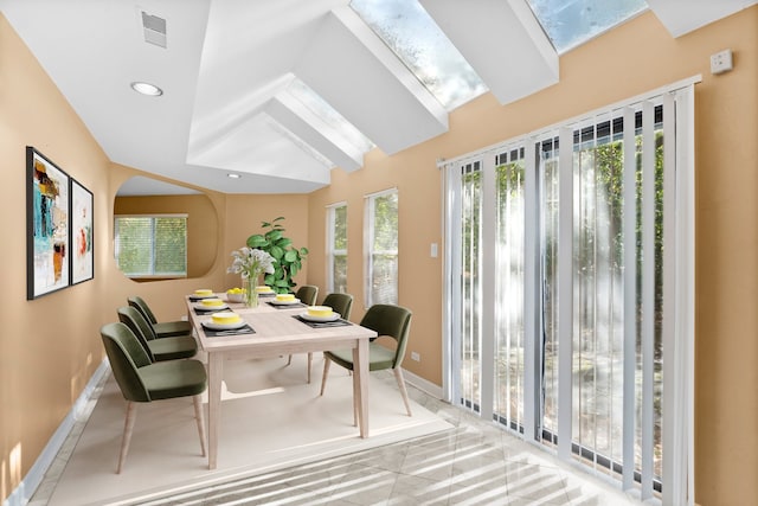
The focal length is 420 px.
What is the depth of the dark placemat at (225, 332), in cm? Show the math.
Opposite edges: (203, 330), (254, 330)
True size: about 31.1 cm
Apparent size = 254 - 203 = 51 px
Distance = focal length * true size / apparent size = 420 * 31.1 / 51 = 256.1 cm
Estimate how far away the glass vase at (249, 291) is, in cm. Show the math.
Opposite edges: (250, 276), (250, 307)
True size: about 26.9 cm
Apparent size = 307 - 276 = 31 px
Distance = focal length * true size / apparent size = 420 * 26.9 / 31 = 364.5 cm
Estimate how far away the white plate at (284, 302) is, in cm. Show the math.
Opposite edges: (267, 302), (300, 302)
True size: about 29.5 cm
Apparent size = 300 - 267 = 33 px
Distance = focal length * true size / apparent size = 420 * 29.5 / 33 = 375.5 cm
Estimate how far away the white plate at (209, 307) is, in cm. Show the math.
Opposite edges: (193, 307), (228, 307)
True size: about 28.6 cm
Apparent size = 228 - 193 = 35 px
Distance = focal length * true size / apparent size = 420 * 28.6 / 35 = 343.2 cm
